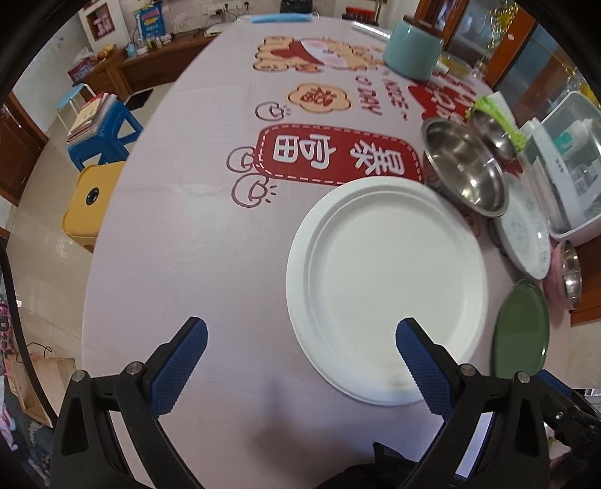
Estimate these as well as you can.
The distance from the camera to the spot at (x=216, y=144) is 10 inches.
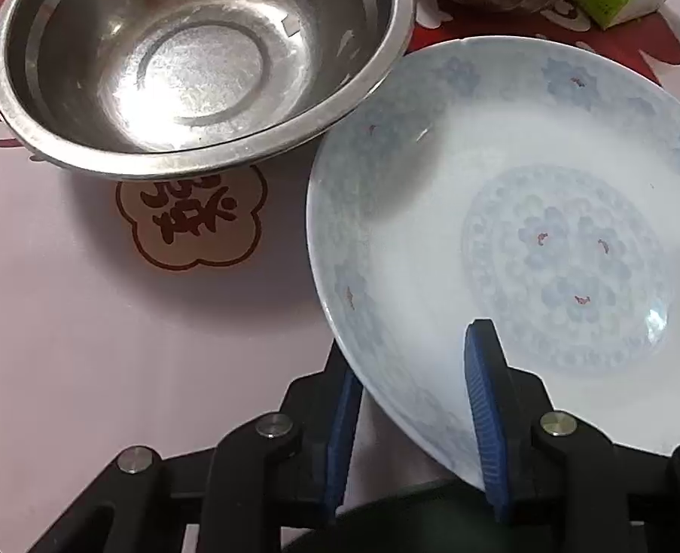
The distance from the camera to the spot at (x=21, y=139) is 4 inches.
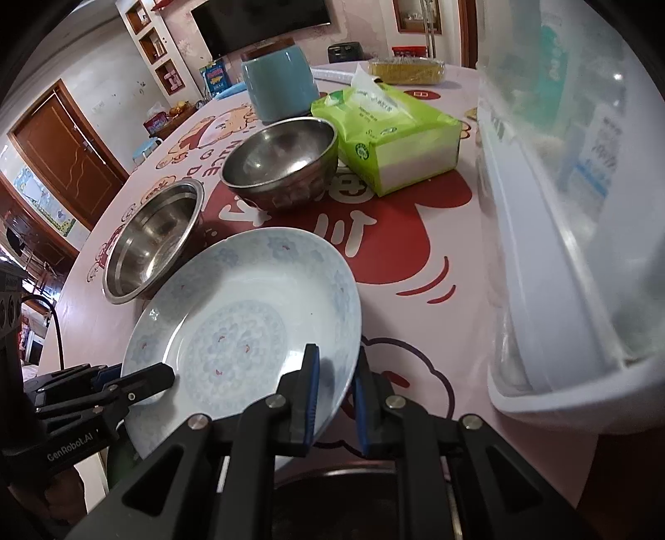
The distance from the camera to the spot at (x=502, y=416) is 5 inches.
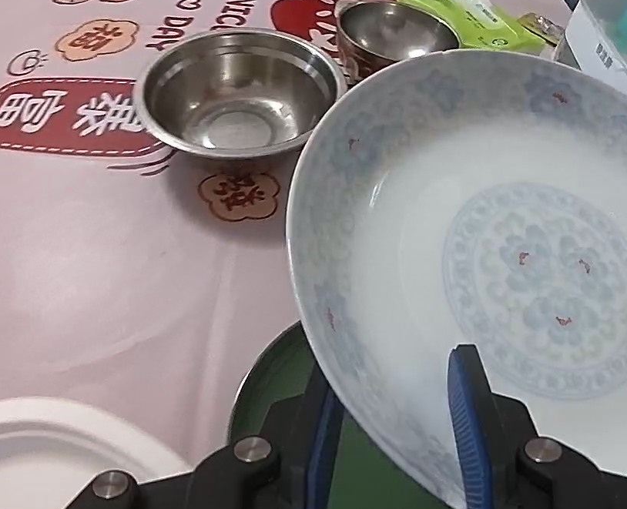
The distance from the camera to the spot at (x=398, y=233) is 6 inches.
